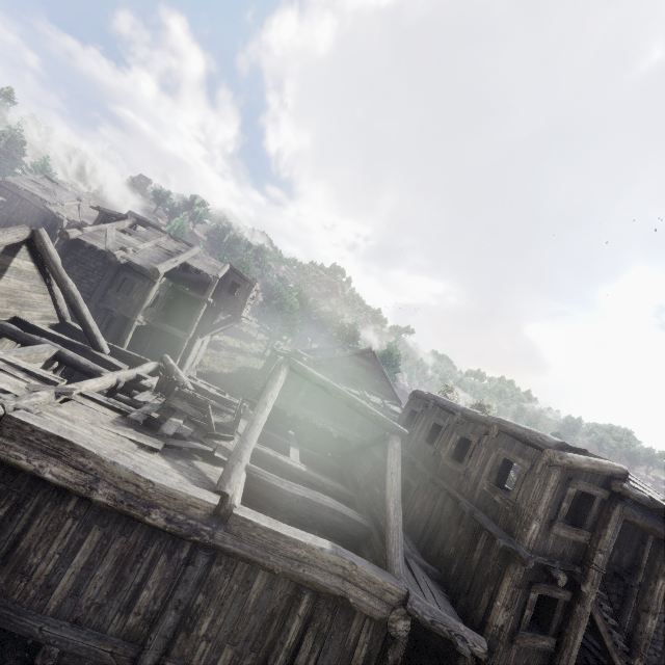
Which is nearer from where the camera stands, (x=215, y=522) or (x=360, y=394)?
(x=215, y=522)

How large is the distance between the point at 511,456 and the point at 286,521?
36.7 feet

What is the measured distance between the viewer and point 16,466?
20.3 feet

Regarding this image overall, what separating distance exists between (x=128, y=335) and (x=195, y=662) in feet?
54.4

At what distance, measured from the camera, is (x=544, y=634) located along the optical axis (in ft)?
28.4

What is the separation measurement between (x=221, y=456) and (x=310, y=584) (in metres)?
3.75

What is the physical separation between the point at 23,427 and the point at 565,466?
12439 millimetres

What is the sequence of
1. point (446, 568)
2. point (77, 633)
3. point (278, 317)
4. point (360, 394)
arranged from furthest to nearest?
point (278, 317), point (360, 394), point (446, 568), point (77, 633)

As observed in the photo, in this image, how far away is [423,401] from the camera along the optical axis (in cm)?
1634

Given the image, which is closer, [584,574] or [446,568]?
[584,574]

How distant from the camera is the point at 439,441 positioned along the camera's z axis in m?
13.7

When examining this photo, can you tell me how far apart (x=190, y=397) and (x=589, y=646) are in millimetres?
15166

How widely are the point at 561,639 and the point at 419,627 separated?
380cm

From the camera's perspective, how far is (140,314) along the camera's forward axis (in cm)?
1938

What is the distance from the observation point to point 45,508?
20.8ft

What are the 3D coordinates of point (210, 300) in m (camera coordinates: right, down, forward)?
(-8.22, -2.13, 22.39)

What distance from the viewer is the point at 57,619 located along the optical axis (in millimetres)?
6250

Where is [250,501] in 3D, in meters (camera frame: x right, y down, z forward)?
(-2.28, 4.73, 9.31)

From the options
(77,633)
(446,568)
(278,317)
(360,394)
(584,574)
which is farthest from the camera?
(278,317)

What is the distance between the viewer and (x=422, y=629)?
10.1m

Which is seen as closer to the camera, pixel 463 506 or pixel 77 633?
pixel 77 633

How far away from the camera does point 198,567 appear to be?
667 centimetres

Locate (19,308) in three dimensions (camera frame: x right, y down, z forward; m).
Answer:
(-11.23, -0.88, 11.92)
